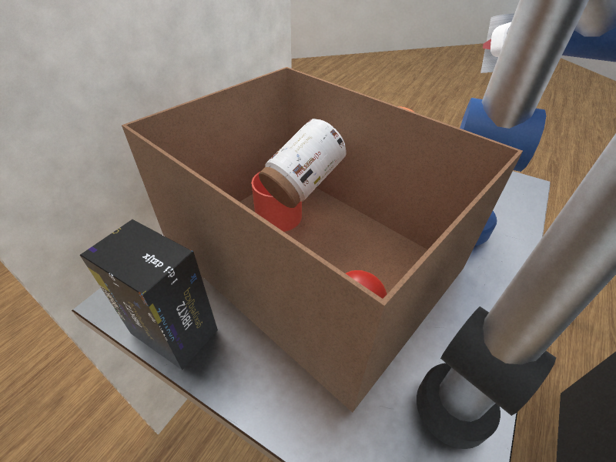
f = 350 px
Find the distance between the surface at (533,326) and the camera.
~26.7 cm.
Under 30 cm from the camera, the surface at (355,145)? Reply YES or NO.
NO.
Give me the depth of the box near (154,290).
~34.1 cm.
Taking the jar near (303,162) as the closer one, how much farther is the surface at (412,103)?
~220.2 cm.
